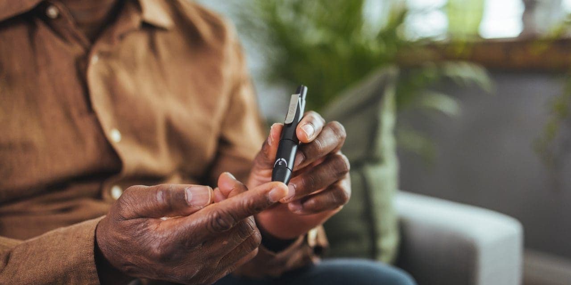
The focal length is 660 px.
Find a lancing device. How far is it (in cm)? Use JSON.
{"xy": [289, 137], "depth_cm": 69.8}
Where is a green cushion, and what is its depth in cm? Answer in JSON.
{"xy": [368, 170], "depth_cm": 113.2}
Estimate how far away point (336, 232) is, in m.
1.128
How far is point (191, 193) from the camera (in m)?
0.627
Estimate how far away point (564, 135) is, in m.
1.567
